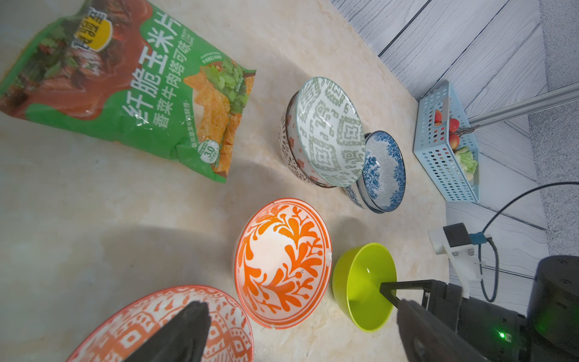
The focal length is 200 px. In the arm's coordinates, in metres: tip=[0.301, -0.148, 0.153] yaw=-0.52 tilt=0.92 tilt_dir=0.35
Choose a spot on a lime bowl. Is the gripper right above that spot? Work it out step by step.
Lime bowl: at (365, 268)
Spot straight below the gripper: (204, 264)
Offset right in the image ≈ 0.236 m
Offset up in the image ≈ -0.026 m
Image right, in the arm's axes = (cos(yaw), sin(yaw)) = (cos(-0.52), sin(-0.52)) = (0.868, -0.497)
Image up, in the arm's axes = (-sin(yaw), cos(yaw)) = (0.497, 0.868)
Move = offset right × image right + offset up × image up = 0.236 × (0.868, -0.497) + (-0.026) × (0.497, 0.868) = (0.192, -0.140) m
Goal = tip + move = (0.301, -0.148) + (0.192, -0.140) = (0.493, -0.288) m
Distance to move = √(0.192² + (-0.140)²) = 0.238 m
Lined up (within 0.02 m)? 0.238 ≥ 0.02, so no
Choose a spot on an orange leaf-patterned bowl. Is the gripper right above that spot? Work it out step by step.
Orange leaf-patterned bowl: at (282, 267)
Spot straight below the gripper: (204, 264)
Offset right in the image ≈ 0.082 m
Offset up in the image ≈ -0.009 m
Image right, in the arm's axes = (cos(yaw), sin(yaw)) = (cos(-0.52), sin(-0.52)) = (0.868, -0.497)
Image up, in the arm's axes = (-sin(yaw), cos(yaw)) = (0.497, 0.868)
Move = offset right × image right + offset up × image up = 0.082 × (0.868, -0.497) + (-0.009) × (0.497, 0.868) = (0.067, -0.049) m
Goal = tip + move = (0.301, -0.148) + (0.067, -0.049) = (0.368, -0.197) m
Distance to move = √(0.067² + (-0.049)²) = 0.083 m
Lined up (within 0.02 m)? 0.083 ≥ 0.02, so no
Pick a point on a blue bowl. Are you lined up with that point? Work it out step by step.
Blue bowl: at (383, 177)
Spot straight below the gripper: (204, 264)
Offset right in the image ≈ 0.271 m
Offset up in the image ≈ 0.112 m
Image right, in the arm's axes = (cos(yaw), sin(yaw)) = (cos(-0.52), sin(-0.52)) = (0.868, -0.497)
Image up, in the arm's axes = (-sin(yaw), cos(yaw)) = (0.497, 0.868)
Move = offset right × image right + offset up × image up = 0.271 × (0.868, -0.497) + 0.112 × (0.497, 0.868) = (0.291, -0.037) m
Goal = tip + move = (0.301, -0.148) + (0.291, -0.037) = (0.592, -0.185) m
Distance to move = √(0.291² + (-0.037)²) = 0.293 m
Lined up (within 0.02 m)? 0.293 ≥ 0.02, so no
